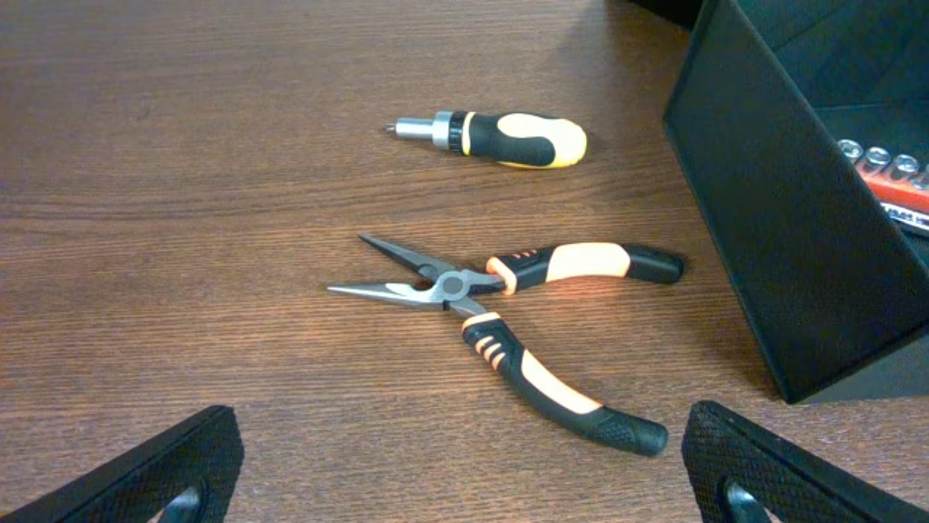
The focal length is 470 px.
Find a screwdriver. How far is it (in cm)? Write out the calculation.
Pixel: (530, 140)
Opposite edges: (396, 121), (586, 149)
Size in pixels = √((586 - 396)² + (149 - 121)²) = 192 px
Actual size ≈ 11.2 cm
Distance = focal length × actual size / size in pixels = 470 × 11.2 / 192 = 27.4 cm
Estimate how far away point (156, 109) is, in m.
0.316
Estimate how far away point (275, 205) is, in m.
0.266
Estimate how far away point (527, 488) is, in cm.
18.3
